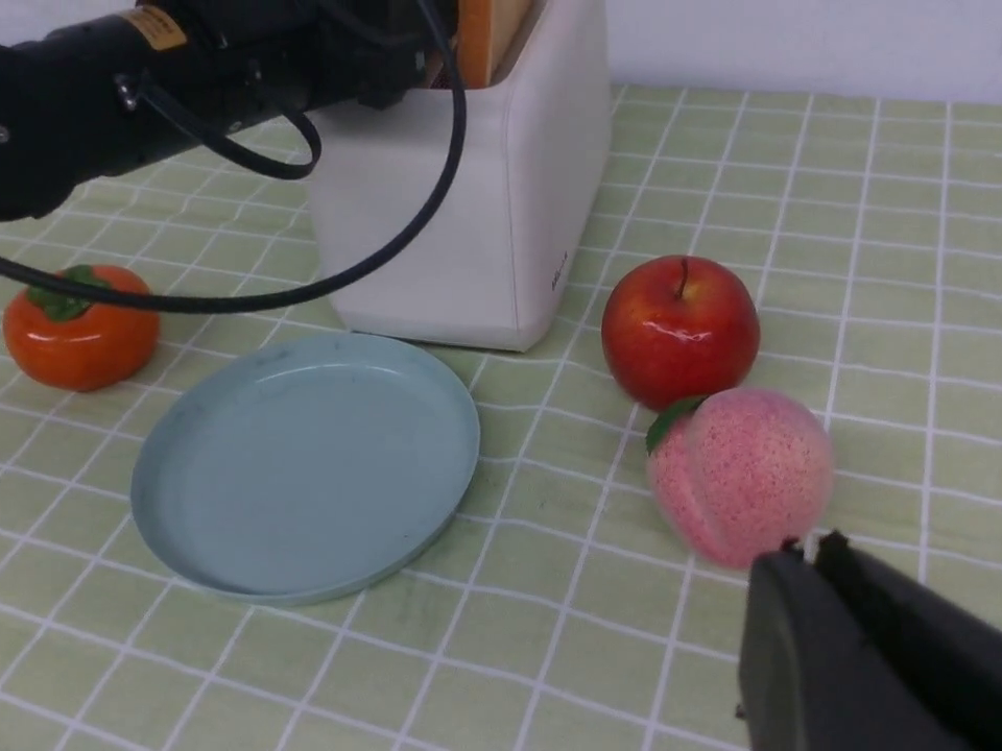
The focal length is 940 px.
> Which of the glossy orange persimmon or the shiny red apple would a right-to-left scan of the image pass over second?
the glossy orange persimmon
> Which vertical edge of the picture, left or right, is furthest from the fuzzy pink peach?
left
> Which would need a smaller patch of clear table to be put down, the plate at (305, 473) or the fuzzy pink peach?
the fuzzy pink peach
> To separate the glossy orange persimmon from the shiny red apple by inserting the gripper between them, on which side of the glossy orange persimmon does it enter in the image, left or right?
right
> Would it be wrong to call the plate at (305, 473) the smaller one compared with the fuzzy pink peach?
yes
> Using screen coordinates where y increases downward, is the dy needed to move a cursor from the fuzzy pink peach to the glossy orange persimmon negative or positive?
negative
